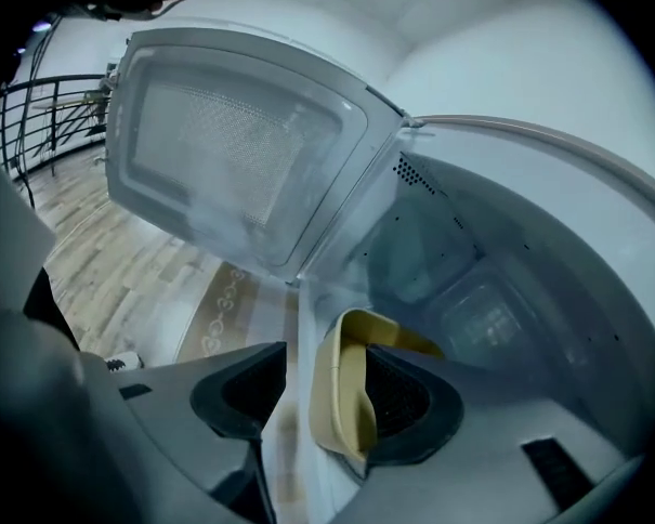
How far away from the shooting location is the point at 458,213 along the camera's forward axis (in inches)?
6.64

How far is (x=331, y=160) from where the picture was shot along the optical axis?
138mm

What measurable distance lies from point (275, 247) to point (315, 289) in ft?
0.262

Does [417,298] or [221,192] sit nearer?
[221,192]

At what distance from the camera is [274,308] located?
0.209 metres

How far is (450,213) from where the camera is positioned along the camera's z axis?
0.173 m

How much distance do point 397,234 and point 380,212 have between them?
2.47 inches

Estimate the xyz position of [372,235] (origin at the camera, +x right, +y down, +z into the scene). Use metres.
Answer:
(0.061, -0.036, 0.214)

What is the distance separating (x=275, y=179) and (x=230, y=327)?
0.169m

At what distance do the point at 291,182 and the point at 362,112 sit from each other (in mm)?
91

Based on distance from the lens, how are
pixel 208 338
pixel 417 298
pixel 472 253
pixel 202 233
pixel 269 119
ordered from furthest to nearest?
pixel 417 298 > pixel 472 253 > pixel 202 233 > pixel 208 338 > pixel 269 119

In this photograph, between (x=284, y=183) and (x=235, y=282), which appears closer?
(x=284, y=183)

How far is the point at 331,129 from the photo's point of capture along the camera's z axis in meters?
0.120

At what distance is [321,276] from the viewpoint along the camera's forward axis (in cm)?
22.9

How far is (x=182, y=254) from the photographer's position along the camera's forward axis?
90.1 cm

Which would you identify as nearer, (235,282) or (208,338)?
(208,338)

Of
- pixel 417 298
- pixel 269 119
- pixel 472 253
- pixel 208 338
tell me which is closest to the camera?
pixel 269 119

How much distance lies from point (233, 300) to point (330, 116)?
22.4cm

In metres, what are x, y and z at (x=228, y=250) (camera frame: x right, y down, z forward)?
(-0.136, -0.016, 0.207)

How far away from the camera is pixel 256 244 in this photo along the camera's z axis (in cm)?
20.0

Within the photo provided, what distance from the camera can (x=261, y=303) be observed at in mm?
205

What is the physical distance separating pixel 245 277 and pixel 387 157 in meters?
0.226

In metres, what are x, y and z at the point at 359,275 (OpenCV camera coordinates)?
(0.051, 0.021, 0.255)
